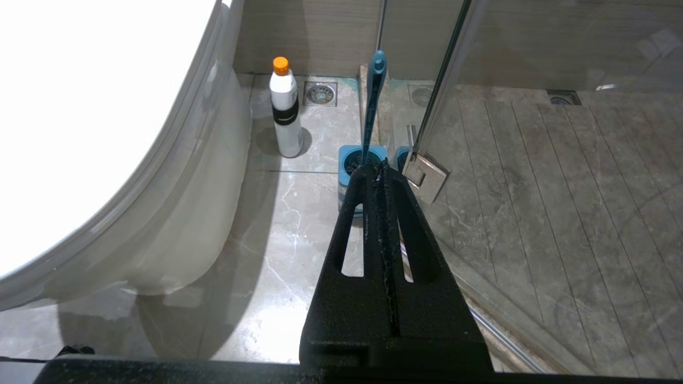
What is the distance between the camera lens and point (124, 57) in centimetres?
46.6

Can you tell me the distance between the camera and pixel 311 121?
908mm

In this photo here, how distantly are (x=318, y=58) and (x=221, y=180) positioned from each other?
46.2 cm

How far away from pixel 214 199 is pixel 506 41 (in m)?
0.549

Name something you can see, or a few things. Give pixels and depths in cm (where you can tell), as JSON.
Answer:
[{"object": "orange-capped white bottle", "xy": [285, 109], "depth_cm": 71.3}, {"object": "bowl", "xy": [107, 134], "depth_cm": 38.9}, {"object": "brush", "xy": [371, 106]}]

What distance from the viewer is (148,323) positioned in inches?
25.64

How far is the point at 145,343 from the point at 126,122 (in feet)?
1.490

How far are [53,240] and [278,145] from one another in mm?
547

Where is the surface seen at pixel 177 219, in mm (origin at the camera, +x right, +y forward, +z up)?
(-257, 529, -45)

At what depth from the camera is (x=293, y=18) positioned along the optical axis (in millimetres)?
845

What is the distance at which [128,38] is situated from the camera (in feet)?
1.600

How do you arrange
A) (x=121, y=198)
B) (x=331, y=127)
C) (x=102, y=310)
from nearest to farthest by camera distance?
(x=121, y=198) → (x=102, y=310) → (x=331, y=127)

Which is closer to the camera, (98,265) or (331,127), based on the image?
(98,265)

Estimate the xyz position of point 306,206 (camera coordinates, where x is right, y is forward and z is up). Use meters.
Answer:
(-0.084, 0.788, -0.037)

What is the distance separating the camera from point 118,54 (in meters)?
0.469

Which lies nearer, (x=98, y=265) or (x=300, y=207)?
(x=98, y=265)

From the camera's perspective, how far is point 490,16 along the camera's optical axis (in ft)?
0.997

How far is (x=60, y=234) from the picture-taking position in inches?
12.22
